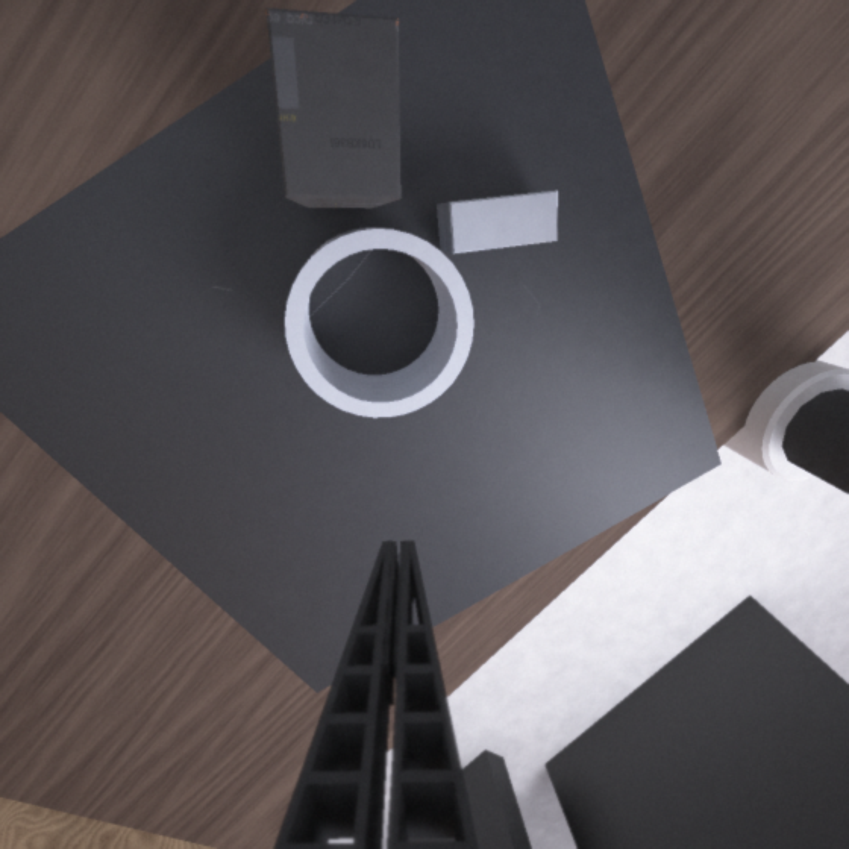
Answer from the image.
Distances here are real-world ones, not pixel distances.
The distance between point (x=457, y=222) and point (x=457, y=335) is 6 cm.
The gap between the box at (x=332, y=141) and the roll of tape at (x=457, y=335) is 1 cm.
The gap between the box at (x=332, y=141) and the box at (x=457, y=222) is 4 cm.
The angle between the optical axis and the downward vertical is 26 deg.
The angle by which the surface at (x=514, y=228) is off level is 0 deg.
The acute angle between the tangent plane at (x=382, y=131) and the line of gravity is 90 deg.
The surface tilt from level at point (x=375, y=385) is 90 deg.
